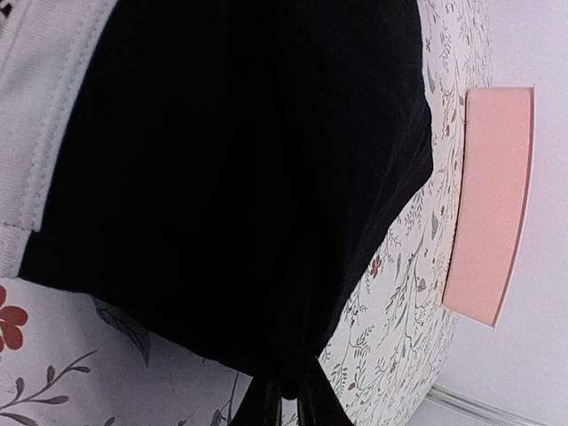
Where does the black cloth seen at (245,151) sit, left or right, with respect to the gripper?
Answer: left
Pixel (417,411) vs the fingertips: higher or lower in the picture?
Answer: lower
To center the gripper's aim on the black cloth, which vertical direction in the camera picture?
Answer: up
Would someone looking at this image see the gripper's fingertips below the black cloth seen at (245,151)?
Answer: yes
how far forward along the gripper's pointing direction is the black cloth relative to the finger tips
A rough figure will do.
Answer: 19 mm
